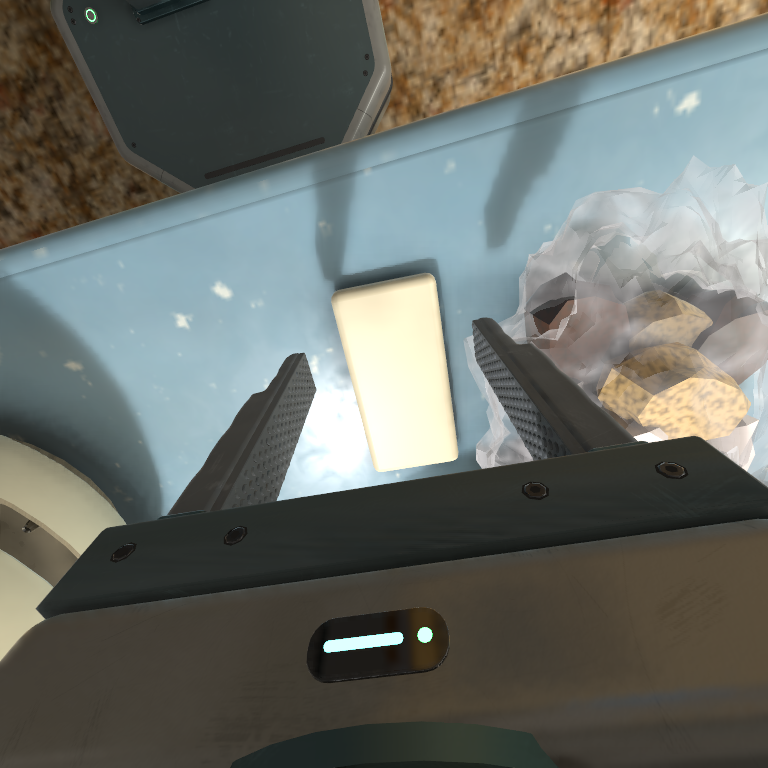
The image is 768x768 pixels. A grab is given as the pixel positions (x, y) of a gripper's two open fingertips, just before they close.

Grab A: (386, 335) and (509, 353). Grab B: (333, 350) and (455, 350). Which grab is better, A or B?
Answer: B

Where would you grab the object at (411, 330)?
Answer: [[342, 388], [460, 368]]

